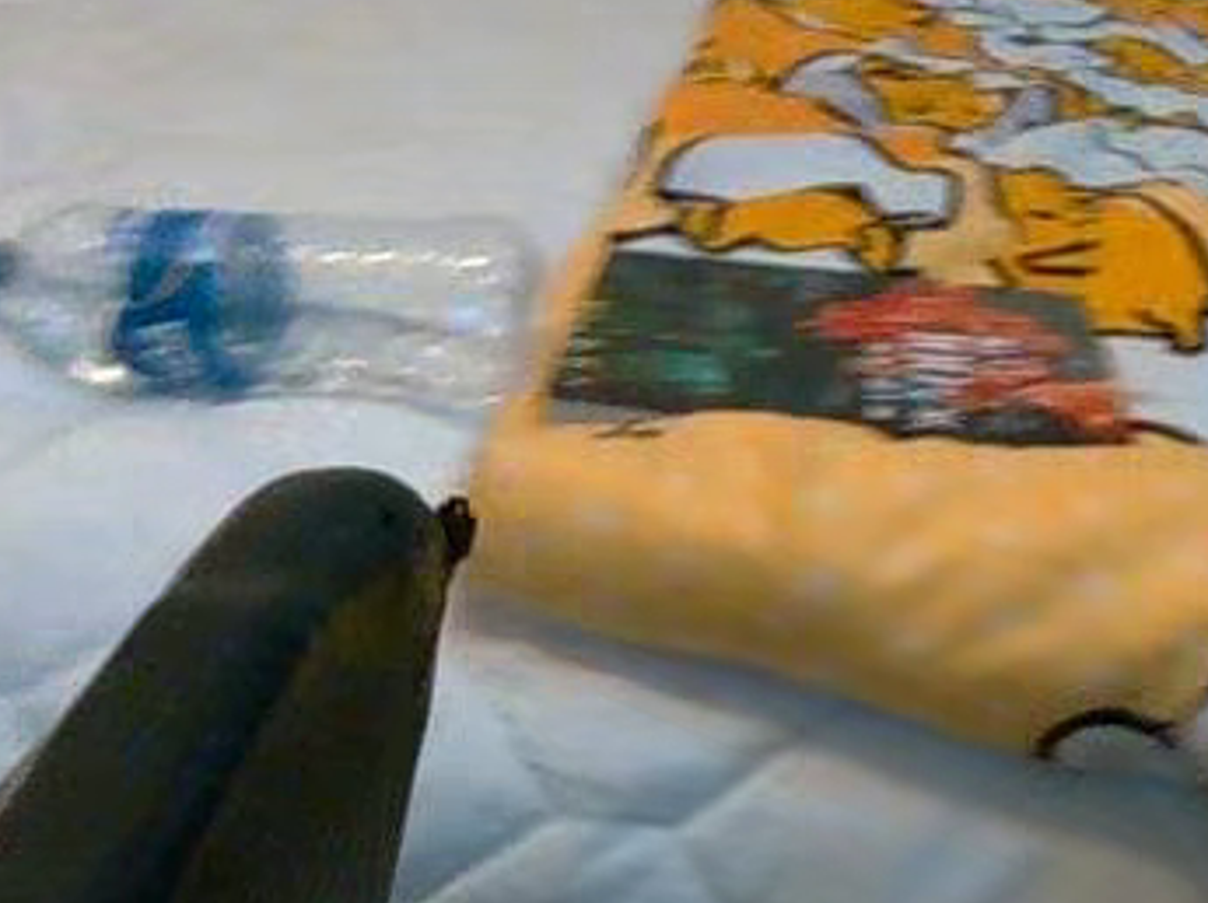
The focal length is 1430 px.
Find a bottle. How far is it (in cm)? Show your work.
Location: (201, 302)
Opposite edges: (228, 395), (237, 214)
Span in the image = √((237 − 228)² + (395 − 214)²) = 181 px
True span ≈ 6.2 cm
Depth = focal length × true span / span in the image = 1430 × 6.2 / 181 = 49.0 cm
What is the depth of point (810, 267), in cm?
57.6
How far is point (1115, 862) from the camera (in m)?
0.38
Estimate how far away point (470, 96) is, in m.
0.77
